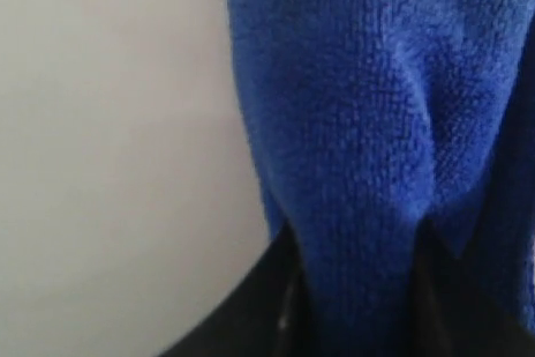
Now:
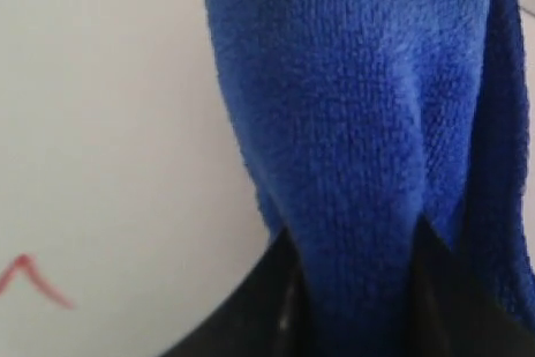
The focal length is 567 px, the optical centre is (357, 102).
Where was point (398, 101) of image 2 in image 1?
moved
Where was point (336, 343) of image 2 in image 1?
moved
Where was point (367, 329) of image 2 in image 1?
moved
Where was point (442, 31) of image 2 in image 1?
moved
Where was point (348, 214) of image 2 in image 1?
moved
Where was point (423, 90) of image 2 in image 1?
moved
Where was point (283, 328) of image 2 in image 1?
on the gripper
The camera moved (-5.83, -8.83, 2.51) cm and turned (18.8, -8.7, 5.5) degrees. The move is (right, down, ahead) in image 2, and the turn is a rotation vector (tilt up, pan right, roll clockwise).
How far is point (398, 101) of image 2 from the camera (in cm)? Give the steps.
In image 1: it moved, so can't triangulate
Estimated depth ≈ 9.4 cm
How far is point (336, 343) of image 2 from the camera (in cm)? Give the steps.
In image 1: it moved, so can't triangulate
Estimated depth ≈ 9.1 cm
